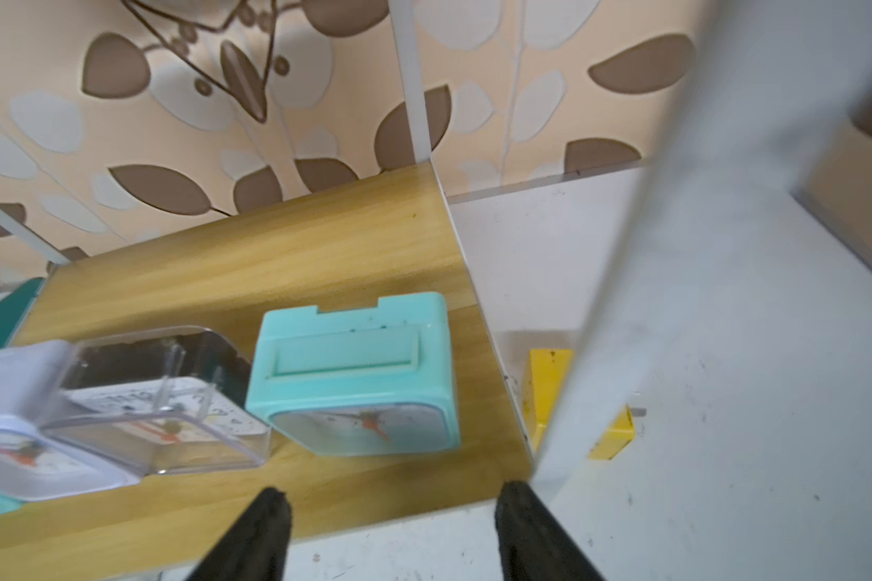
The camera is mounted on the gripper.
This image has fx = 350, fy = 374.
Would a depth camera at this viewpoint give the teal clock a greater depth reading than the yellow cube seen at (548, 381)?
1: yes 2: no
2
If a pointer moved straight across the picture from left to right, would it pass the yellow cube seen at (548, 381) before the teal clock?
1: yes 2: no
2
Which direction, left or right, in the image should the teal clock be carried to place it onto the yellow cube seen at (548, 381)?
1: left 2: right
2
